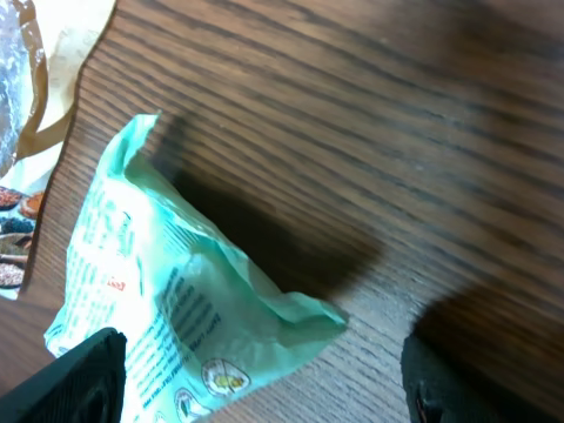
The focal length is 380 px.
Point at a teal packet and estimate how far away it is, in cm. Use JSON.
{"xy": [165, 282], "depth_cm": 9.4}
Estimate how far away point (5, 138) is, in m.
0.14
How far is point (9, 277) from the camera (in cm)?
17.9
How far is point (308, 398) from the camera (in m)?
0.12
